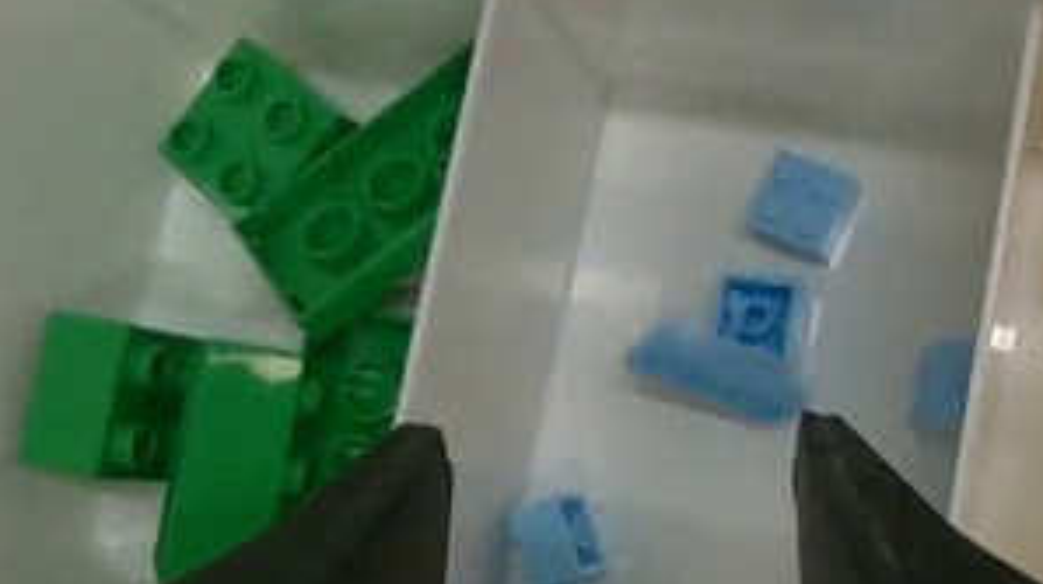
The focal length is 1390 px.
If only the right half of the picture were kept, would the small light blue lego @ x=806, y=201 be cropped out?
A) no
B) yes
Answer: A
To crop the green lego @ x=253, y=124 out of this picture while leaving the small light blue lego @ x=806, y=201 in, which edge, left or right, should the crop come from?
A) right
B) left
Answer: B
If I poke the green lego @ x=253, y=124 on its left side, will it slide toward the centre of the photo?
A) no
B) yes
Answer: B
